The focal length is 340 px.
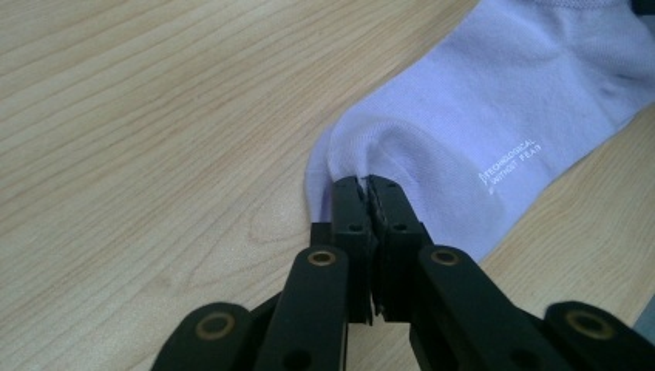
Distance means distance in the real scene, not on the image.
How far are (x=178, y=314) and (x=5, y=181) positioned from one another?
0.085 m

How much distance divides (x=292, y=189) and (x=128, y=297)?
72 millimetres

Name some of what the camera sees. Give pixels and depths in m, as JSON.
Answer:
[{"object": "sock", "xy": [465, 130], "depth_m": 0.148}]

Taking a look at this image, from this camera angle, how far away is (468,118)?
5.98 inches

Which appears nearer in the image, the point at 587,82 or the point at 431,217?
the point at 431,217

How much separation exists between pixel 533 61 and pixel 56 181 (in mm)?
208

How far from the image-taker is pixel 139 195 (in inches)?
5.20

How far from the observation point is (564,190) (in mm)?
156

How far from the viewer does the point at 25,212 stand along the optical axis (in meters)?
0.125

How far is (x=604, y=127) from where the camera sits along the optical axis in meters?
0.163

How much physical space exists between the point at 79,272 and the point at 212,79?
9.4 cm

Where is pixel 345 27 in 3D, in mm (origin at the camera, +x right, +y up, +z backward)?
(9, 83, -174)

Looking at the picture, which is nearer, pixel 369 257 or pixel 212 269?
pixel 369 257

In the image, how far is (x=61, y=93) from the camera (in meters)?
0.143

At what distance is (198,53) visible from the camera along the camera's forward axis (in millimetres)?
158

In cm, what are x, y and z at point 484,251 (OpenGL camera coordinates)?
(6.1, -2.5, -13.0)

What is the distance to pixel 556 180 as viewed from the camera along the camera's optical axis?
0.513 ft
